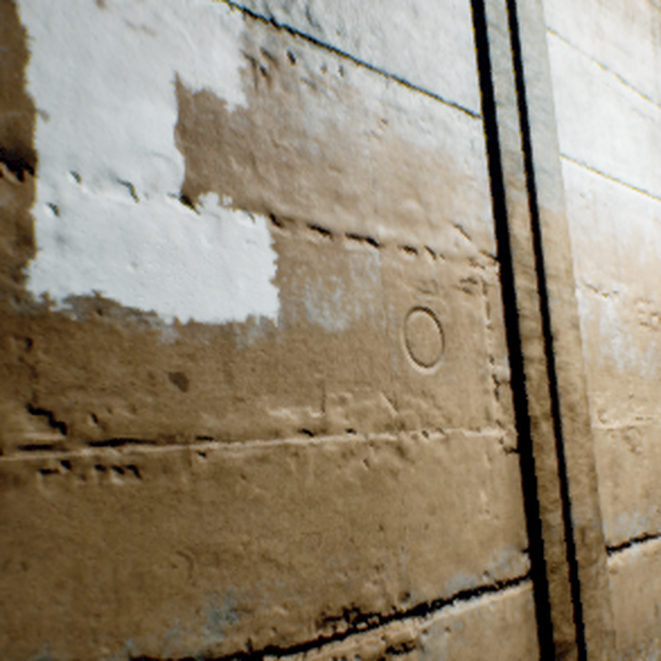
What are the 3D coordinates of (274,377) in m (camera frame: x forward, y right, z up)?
(1.09, -0.08, -0.08)

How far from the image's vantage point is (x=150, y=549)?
0.90m

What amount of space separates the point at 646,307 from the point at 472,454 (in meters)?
0.96

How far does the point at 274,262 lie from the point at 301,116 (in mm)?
270

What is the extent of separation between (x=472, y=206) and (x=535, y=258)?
0.19m

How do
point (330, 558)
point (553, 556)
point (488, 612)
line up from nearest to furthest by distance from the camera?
1. point (330, 558)
2. point (488, 612)
3. point (553, 556)

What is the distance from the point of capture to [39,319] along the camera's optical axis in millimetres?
874

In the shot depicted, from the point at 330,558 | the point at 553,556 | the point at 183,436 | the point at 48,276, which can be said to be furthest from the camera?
the point at 553,556

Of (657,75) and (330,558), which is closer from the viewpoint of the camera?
(330,558)

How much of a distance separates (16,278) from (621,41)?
2002mm

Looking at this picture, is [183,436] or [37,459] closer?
[37,459]

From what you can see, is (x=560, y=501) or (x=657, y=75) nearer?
(x=560, y=501)

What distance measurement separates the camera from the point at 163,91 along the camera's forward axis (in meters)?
1.06

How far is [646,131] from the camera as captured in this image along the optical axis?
2244 millimetres

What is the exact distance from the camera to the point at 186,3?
1.12 m

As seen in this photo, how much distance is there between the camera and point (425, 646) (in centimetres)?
119

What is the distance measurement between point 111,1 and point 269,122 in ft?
0.89

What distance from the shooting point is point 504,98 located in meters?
1.61

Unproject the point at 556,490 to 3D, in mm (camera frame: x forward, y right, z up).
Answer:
(1482, 483, -345)

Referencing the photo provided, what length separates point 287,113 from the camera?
1212 millimetres

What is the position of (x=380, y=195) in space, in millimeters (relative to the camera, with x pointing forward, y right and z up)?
(1329, 94, 238)

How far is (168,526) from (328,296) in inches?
18.0

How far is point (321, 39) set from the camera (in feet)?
4.27
